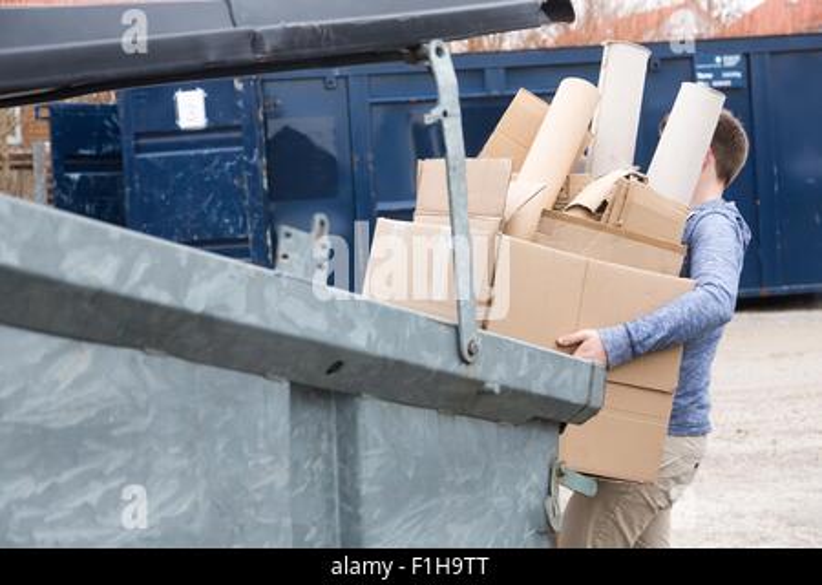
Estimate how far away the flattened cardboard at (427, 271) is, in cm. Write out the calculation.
Opposite edges: (365, 269), (493, 269)
Physical size ≈ 26.6 cm
Size in the image = 493 - 365 = 128 px
Focal length ≈ 1300 px
Distance from the camera = focal length * physical size / size in the image = 1300 * 26.6 / 128 = 270.2 cm
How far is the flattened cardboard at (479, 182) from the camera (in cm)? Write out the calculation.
Opposite edges: (416, 184), (508, 187)
Physical size ≈ 19.8 cm
Size in the image = sqrt((508 - 416)^2 + (187 - 184)^2) = 92 px
Distance from the camera = focal length * physical size / size in the image = 1300 * 19.8 / 92 = 279.8 cm
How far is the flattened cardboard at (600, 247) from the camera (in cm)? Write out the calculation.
Opposite edges: (539, 224), (682, 262)
Physical size ≈ 34.8 cm
Size in the image = sqrt((682 - 539)^2 + (262 - 224)^2) = 148 px
Distance from the camera = focal length * physical size / size in the image = 1300 * 34.8 / 148 = 305.7 cm
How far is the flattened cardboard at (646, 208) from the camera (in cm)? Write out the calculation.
Opposite edges: (614, 197), (687, 218)
Physical size ≈ 18.3 cm
Size in the image = sqrt((687 - 614)^2 + (218 - 197)^2) = 76 px
Distance from the camera = focal length * physical size / size in the image = 1300 * 18.3 / 76 = 313.0 cm
